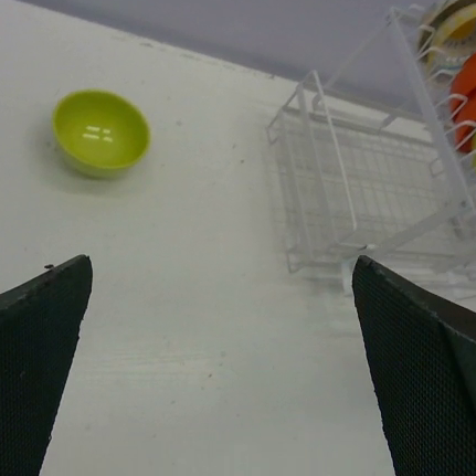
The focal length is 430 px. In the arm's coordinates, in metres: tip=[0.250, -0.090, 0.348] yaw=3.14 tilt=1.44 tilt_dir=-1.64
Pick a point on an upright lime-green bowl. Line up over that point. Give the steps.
Upright lime-green bowl: pixel (101, 131)
Spot straight below the gripper: (71, 419)
Error right in the picture ≈ -0.035 m, ignoring height (the point only appears right of the landing spot because of the viewpoint)
Error up in the picture ≈ 0.319 m
Picture right, in the arm's axes = (cos(yaw), sin(yaw)) = (cos(3.14), sin(3.14)) = (-1.000, 0.002)
Picture up, in the arm's axes = (-sin(yaw), cos(yaw)) = (-0.002, -1.000)
Move = error right × picture right + error up × picture up = -0.035 × (-1.000, 0.002) + 0.319 × (-0.002, -1.000) = (0.034, -0.319) m
Goal = tip + move = (0.250, -0.090) + (0.034, -0.319) = (0.284, -0.409) m
Length of the move = √(0.034² + (-0.319)²) = 0.321 m
Lined up to begin with (within 0.02 m)? 0.321 ≥ 0.02, so no
